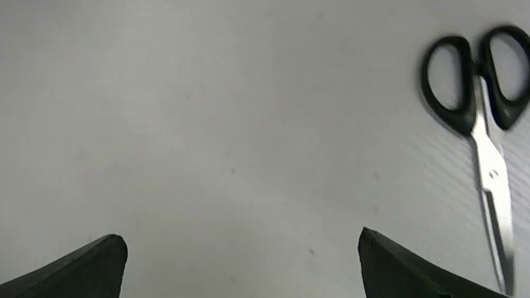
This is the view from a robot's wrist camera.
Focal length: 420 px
The axial distance from the jaws to the scissors near (482, 110) is 11.1cm.
For the fingers to line up with the scissors near (482, 110), the hand should shift 14.0cm right.
